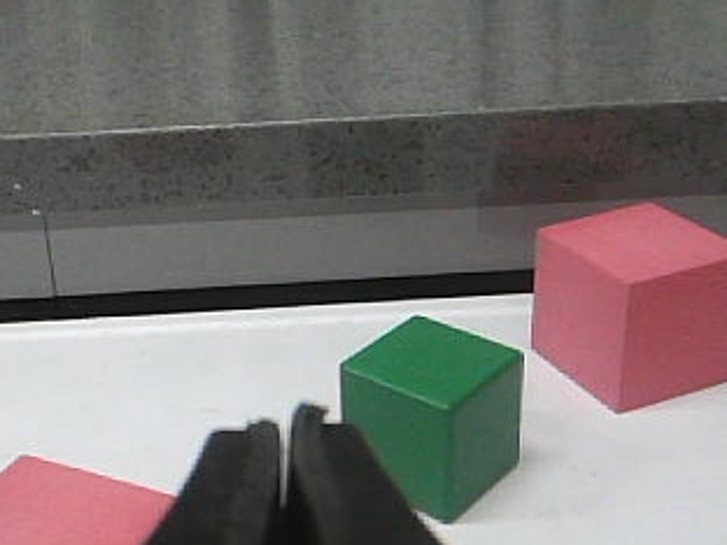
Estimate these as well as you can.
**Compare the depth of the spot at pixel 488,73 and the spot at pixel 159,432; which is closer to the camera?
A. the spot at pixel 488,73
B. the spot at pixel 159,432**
B.

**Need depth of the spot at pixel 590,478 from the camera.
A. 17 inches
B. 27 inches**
A.

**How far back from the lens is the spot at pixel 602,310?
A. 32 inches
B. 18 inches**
B.

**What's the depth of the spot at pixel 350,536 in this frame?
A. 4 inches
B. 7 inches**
A.

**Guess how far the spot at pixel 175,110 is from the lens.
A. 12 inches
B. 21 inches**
B.

